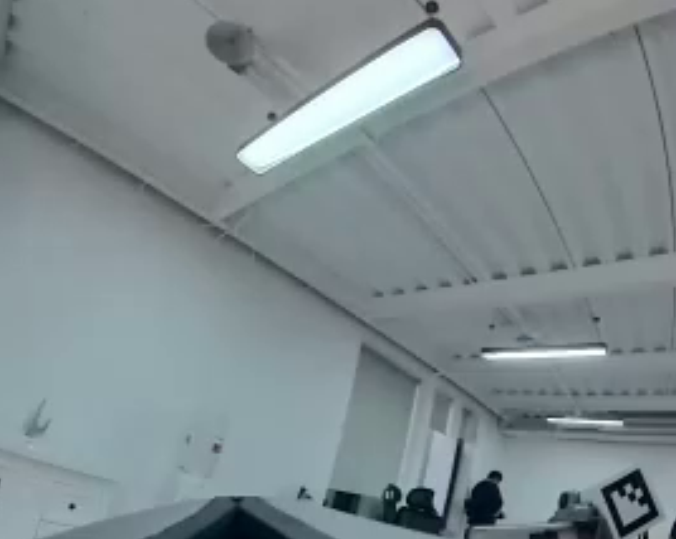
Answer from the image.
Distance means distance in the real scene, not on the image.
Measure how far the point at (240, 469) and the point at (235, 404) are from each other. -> The distance is about 0.569 meters.
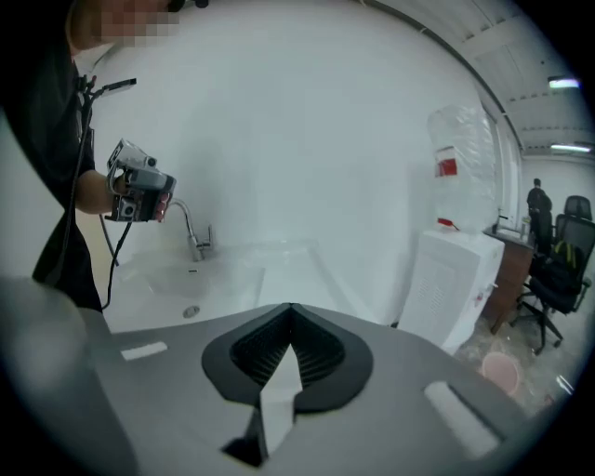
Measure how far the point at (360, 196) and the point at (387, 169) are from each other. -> The distance is about 0.202 meters.
